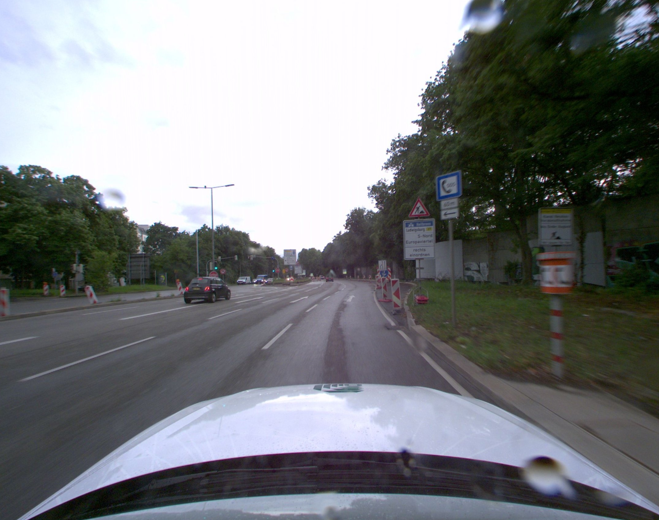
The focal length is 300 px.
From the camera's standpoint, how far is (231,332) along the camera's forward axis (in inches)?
303

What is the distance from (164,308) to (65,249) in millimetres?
35674

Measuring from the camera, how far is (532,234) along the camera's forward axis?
16.6 metres

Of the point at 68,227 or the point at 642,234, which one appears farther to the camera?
the point at 68,227

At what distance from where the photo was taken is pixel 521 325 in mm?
6785

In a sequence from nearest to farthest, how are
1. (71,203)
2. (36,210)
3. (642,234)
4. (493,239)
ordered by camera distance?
(642,234) < (493,239) < (36,210) < (71,203)

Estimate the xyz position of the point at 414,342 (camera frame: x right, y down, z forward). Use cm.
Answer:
(185, 177, 632)

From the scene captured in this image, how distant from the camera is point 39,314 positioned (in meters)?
12.0

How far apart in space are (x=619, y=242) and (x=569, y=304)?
779 centimetres

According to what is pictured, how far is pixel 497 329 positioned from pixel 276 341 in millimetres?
4941

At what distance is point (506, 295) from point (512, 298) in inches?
73.0

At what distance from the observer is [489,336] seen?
5.91 metres

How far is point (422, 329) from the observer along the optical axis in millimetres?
6895

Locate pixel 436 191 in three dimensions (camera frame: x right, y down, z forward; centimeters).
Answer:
(264, -166, 734)

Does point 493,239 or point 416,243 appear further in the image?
point 493,239

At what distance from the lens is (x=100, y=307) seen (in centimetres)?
1498

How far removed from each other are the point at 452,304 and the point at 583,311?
3601mm

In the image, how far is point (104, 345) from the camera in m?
6.50

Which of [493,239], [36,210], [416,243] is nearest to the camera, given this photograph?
[416,243]

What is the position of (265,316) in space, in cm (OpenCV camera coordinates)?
(-229, 200, 1055)

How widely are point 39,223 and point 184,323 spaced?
41509 mm

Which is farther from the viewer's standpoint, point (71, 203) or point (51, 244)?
point (71, 203)

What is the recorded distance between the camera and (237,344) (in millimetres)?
6309
